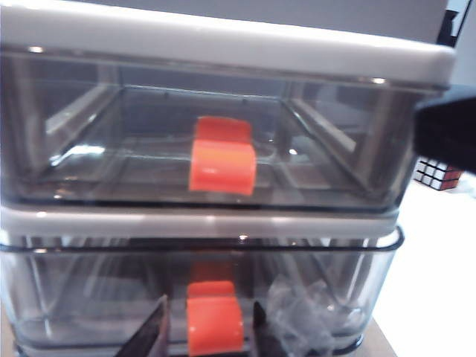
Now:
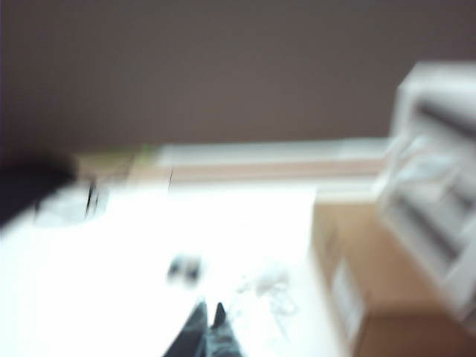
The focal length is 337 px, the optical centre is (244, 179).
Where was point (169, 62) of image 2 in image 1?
out of view
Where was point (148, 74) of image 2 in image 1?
out of view
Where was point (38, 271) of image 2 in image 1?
out of view
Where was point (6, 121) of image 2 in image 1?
out of view
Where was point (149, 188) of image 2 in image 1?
out of view
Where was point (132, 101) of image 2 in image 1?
out of view
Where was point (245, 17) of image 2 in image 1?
out of view
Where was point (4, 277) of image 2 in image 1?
out of view
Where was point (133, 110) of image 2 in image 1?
out of view
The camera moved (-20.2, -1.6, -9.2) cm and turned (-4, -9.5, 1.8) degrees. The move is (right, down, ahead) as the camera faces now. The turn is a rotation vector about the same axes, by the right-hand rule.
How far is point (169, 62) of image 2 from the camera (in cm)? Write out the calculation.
Match in image 1: out of view, so can't triangulate
Depth by eye ≈ 60.3 cm
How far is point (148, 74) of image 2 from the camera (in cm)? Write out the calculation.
Match in image 1: out of view, so can't triangulate
Depth by eye ≈ 61.0 cm
